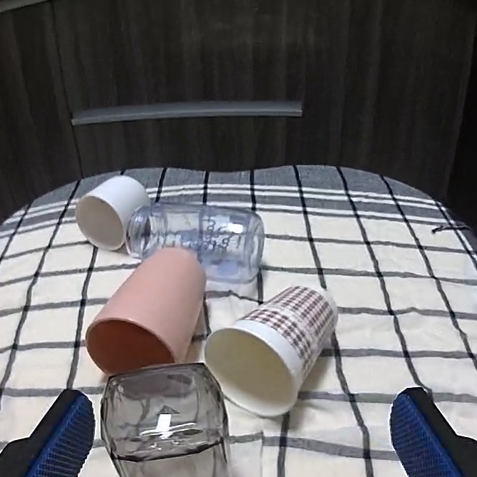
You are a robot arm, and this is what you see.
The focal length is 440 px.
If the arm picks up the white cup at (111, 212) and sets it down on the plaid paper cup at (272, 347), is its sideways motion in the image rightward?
yes
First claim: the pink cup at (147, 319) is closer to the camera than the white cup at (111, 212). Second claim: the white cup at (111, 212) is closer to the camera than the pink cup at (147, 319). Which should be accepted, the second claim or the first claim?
the first claim
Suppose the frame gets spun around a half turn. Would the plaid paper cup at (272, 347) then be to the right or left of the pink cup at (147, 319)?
left
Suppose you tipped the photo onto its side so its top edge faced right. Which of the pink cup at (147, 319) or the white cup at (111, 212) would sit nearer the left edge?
the pink cup
